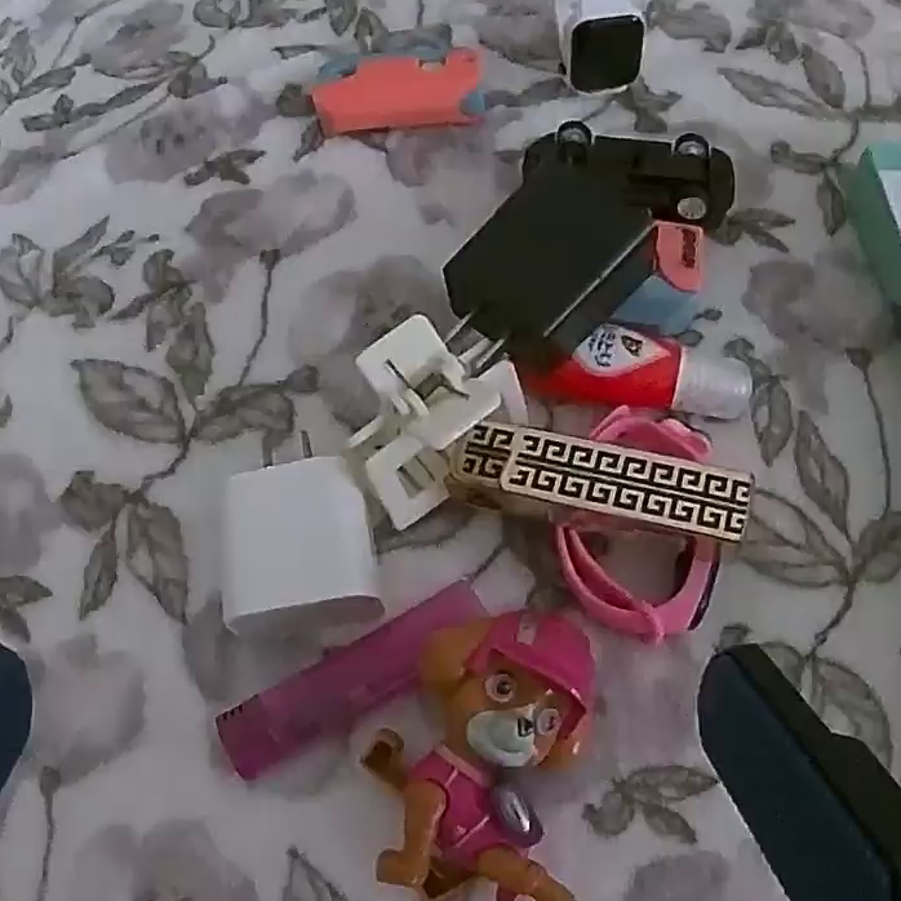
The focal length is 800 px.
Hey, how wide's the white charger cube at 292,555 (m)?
approximately 0.040m
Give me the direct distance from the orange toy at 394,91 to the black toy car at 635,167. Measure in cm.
approximately 10.3cm
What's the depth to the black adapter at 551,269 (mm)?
approximately 207mm
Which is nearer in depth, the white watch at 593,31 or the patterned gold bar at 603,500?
the patterned gold bar
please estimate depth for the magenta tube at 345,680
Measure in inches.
approximately 7.9in
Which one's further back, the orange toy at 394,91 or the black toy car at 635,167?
the orange toy
